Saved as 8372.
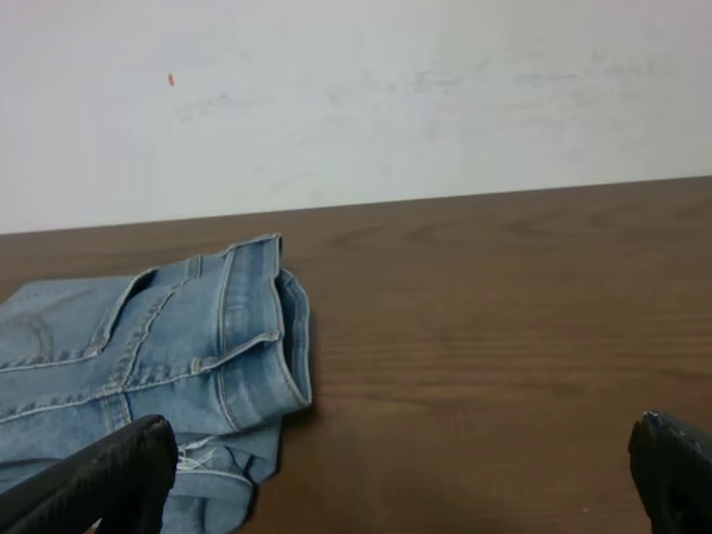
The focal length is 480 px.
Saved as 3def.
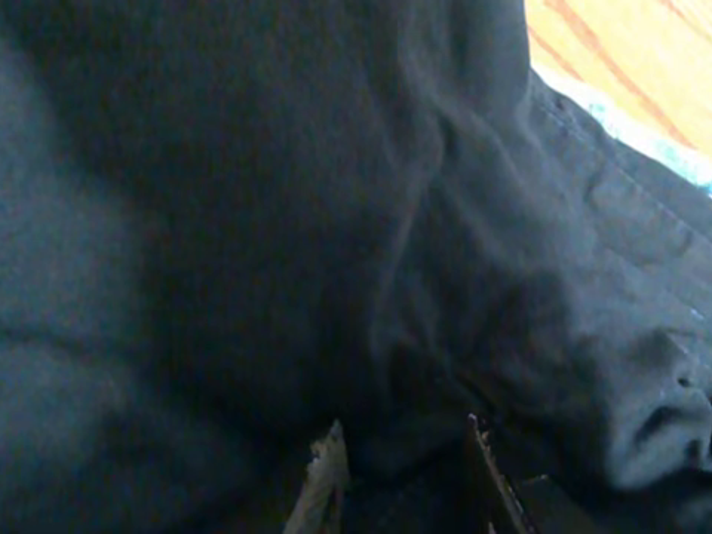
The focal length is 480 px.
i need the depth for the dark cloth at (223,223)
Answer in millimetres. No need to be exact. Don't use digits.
one hundred eleven millimetres

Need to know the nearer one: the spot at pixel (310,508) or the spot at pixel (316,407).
the spot at pixel (310,508)

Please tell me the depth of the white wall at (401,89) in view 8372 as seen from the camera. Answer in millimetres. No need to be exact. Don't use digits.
five hundred thirty-six millimetres

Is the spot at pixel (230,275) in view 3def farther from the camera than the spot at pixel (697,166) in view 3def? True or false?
false

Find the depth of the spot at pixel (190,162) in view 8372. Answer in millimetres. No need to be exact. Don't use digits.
five hundred eighty-eight millimetres

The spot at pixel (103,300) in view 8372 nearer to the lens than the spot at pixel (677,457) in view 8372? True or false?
false

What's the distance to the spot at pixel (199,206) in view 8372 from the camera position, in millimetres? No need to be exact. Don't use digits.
six hundred fifteen millimetres

